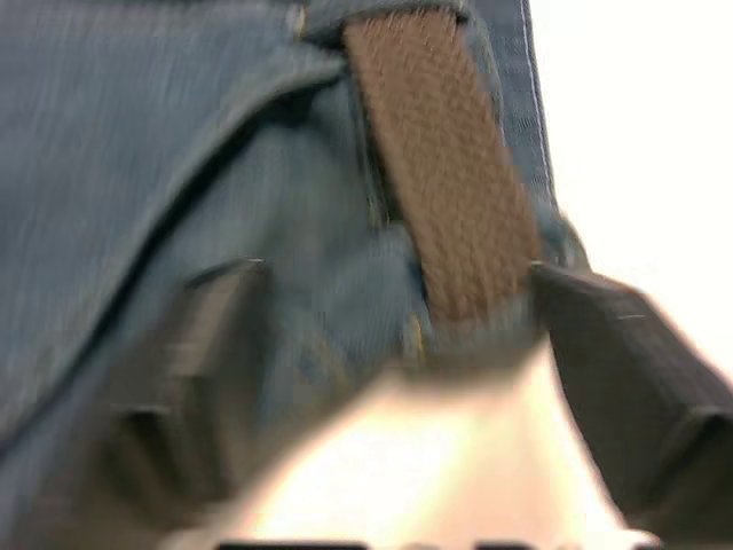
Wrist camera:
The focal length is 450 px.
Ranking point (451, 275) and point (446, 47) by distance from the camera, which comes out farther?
point (446, 47)
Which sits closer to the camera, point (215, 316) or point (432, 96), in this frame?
point (215, 316)
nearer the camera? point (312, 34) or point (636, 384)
point (636, 384)
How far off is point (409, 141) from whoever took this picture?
11.0 cm
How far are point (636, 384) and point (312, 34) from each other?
11.3 cm
